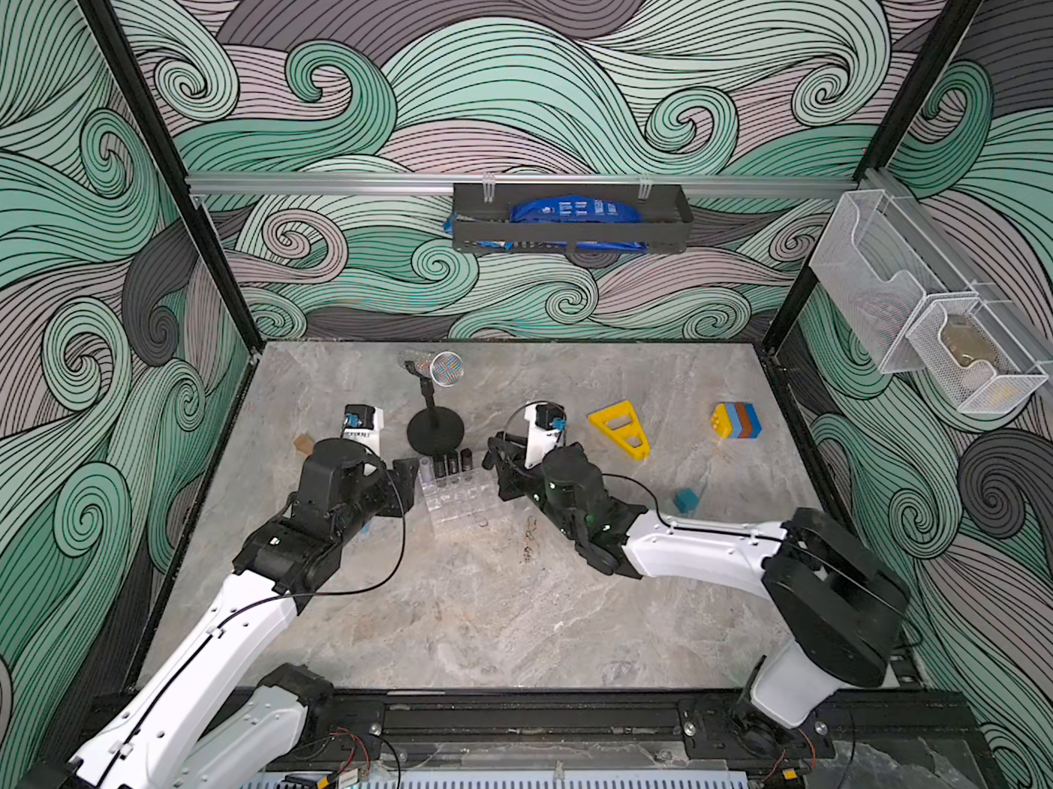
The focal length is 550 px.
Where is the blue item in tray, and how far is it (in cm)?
(561, 209), 94.5 cm
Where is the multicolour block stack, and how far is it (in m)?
(727, 419), 1.065 m
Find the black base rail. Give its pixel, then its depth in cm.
(353, 721), 73.6 cm
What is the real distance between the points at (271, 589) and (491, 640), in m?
0.43
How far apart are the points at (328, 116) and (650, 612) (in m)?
0.96
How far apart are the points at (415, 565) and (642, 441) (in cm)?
48.1
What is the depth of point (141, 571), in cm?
87.4
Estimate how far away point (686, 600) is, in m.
0.87
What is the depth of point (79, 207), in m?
0.75
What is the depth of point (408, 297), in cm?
120.6
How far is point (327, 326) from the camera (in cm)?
125.8
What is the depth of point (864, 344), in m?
0.87
